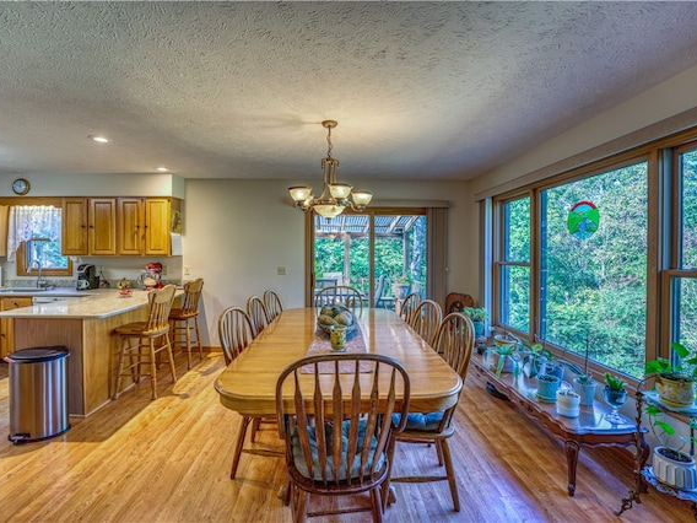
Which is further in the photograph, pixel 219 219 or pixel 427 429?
pixel 219 219

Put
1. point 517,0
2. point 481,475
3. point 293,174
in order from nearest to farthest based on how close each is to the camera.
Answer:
1. point 517,0
2. point 481,475
3. point 293,174

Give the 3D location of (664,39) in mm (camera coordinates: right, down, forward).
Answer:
(1433, -1006, 1682)

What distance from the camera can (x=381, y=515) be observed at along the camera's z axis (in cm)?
156

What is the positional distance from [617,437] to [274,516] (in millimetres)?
1945

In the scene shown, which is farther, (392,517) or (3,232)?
(3,232)

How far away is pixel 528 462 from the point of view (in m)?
2.32

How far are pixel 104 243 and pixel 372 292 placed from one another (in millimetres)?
3464

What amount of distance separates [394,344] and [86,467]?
2051 mm

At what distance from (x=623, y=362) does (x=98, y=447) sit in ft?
12.0

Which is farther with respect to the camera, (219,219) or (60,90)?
(219,219)

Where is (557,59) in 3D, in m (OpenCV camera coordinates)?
(1.04, -1.01, 1.84)

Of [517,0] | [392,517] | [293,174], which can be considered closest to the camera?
[517,0]

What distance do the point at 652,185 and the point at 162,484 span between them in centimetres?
341

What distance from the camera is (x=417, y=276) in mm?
5030

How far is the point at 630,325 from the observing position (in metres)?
2.52

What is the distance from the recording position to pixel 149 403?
3.16 metres

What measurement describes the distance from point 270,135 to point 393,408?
2375 millimetres

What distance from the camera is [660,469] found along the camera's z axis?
1.81 m

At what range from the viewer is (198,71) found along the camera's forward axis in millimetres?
1925

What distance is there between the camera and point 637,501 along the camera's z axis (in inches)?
73.5

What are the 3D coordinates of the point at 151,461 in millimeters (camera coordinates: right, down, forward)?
(-1256, 1268, 2284)

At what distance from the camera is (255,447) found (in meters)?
2.46
